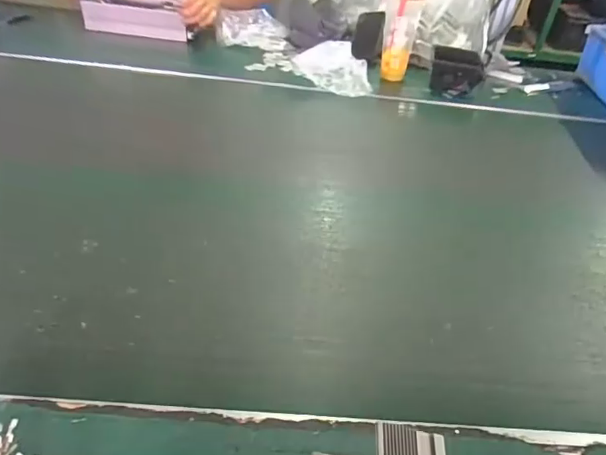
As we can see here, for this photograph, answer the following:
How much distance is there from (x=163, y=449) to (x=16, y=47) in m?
1.12

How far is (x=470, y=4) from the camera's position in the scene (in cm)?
125.1

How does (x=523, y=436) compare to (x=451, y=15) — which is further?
(x=451, y=15)

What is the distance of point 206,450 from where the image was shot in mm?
471

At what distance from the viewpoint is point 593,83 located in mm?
1221

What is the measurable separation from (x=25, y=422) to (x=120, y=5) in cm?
104.1

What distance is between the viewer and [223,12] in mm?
1282

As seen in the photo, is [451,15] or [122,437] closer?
[122,437]

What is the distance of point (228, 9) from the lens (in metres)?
1.28

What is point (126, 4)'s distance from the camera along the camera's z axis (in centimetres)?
125.2

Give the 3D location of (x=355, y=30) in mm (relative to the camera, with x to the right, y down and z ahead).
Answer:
(138, -487, 1300)

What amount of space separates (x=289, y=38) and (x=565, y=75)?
71.7cm

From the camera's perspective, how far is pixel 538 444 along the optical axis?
0.49 meters

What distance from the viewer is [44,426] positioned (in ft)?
1.57

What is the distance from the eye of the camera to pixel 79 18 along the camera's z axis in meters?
1.29

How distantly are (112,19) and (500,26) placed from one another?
92.9 centimetres

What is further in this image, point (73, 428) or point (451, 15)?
point (451, 15)

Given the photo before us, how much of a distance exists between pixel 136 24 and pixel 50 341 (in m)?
0.90

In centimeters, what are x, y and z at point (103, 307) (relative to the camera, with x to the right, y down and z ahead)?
(-24.1, 10.1, 61.2)

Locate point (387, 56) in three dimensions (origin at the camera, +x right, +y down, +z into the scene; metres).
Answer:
(0.196, -0.379, 1.159)

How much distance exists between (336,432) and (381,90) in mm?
886
